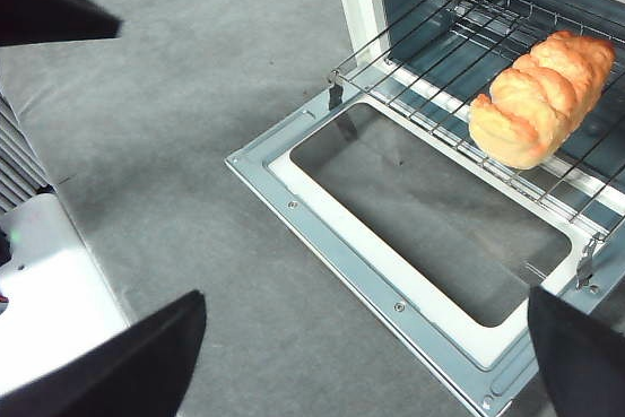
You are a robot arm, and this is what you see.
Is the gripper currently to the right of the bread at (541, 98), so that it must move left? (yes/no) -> No.
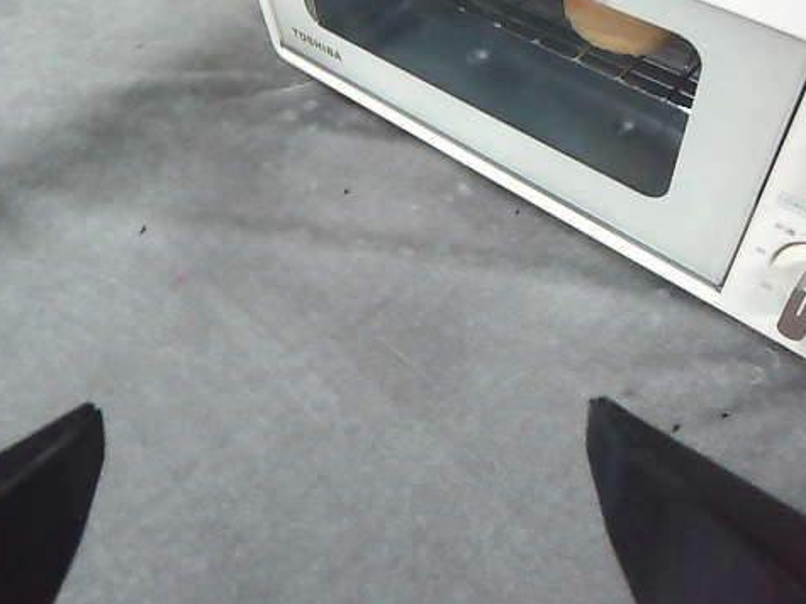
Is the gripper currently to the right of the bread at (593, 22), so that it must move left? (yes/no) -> No.
